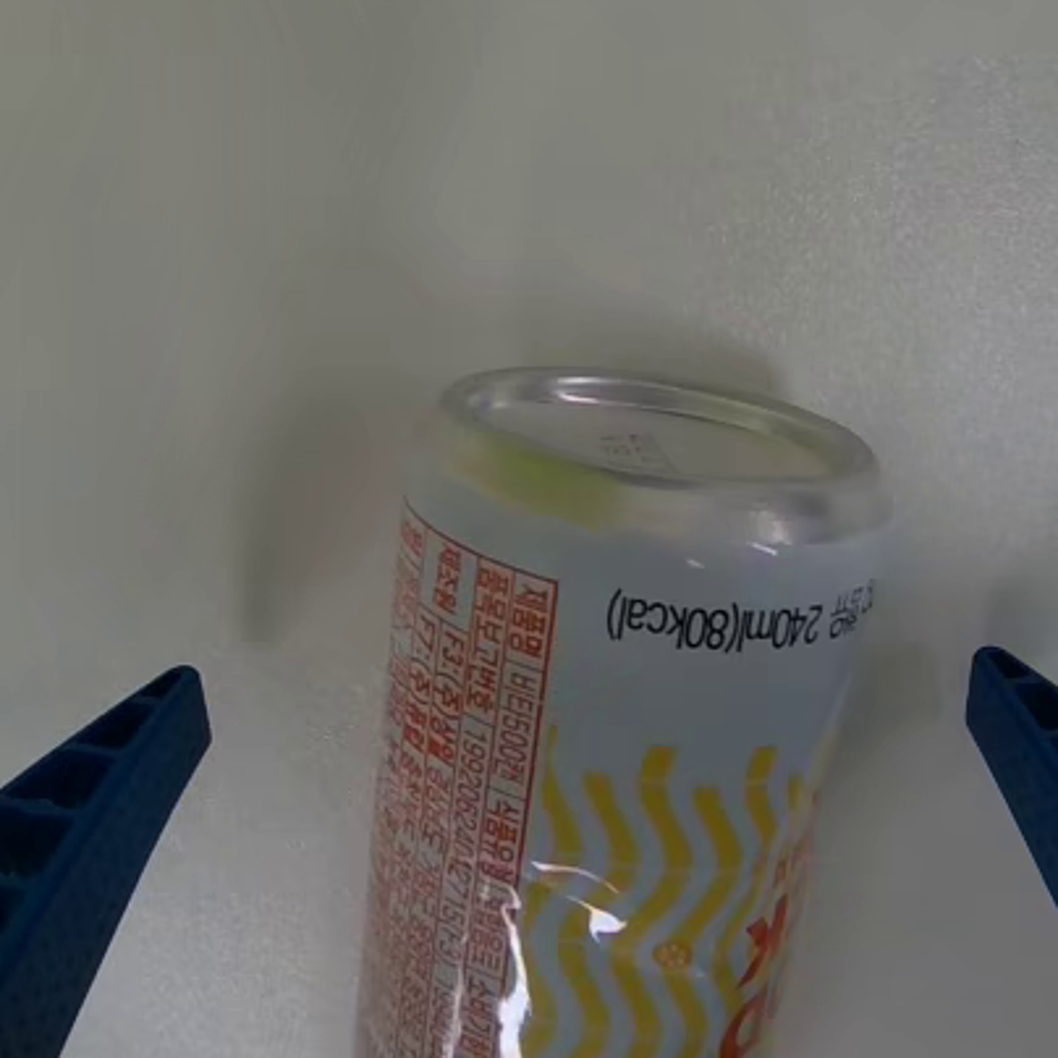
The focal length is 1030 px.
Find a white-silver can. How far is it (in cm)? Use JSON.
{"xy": [627, 813], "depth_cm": 9.5}
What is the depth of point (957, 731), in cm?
14.2
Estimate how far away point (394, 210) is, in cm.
13.5
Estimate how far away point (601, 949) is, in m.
0.10
